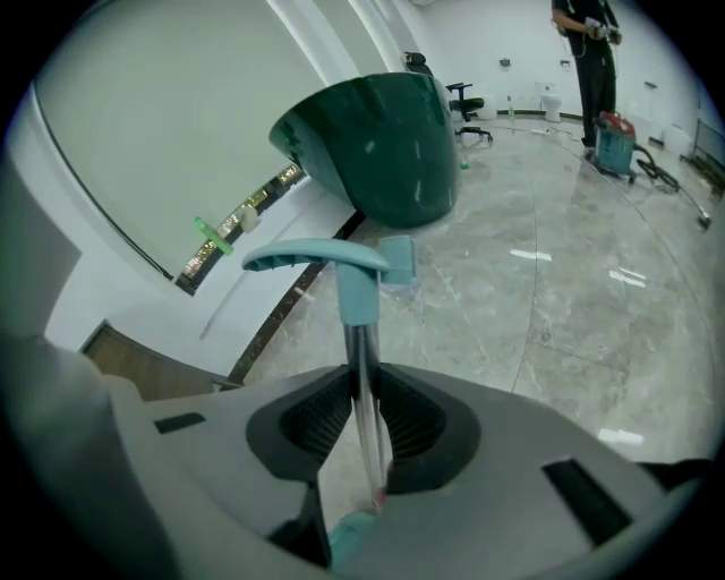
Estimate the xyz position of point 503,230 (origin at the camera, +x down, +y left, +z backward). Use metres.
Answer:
(-0.253, -0.639, -0.643)

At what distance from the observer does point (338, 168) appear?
0.58 m

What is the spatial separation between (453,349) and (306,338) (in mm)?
634

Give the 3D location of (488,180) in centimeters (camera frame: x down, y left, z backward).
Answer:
(-70.9, -83.9, -90.2)

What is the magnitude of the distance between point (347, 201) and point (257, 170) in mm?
547

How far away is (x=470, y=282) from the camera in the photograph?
0.59m

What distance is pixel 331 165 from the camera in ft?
1.88

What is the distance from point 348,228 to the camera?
3.661ft

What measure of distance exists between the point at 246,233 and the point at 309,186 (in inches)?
17.01

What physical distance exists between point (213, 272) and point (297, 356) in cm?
60.5

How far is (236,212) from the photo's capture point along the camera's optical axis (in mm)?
748

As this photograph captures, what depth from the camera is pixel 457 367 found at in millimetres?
449

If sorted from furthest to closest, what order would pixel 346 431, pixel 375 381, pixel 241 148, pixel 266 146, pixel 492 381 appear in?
pixel 266 146 → pixel 241 148 → pixel 346 431 → pixel 492 381 → pixel 375 381

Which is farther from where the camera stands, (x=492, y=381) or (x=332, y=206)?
(x=332, y=206)

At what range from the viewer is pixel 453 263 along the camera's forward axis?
668 mm

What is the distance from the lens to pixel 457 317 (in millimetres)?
537

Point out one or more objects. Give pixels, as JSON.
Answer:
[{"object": "metal handle", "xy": [363, 346]}]

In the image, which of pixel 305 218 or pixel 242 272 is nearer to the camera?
pixel 242 272
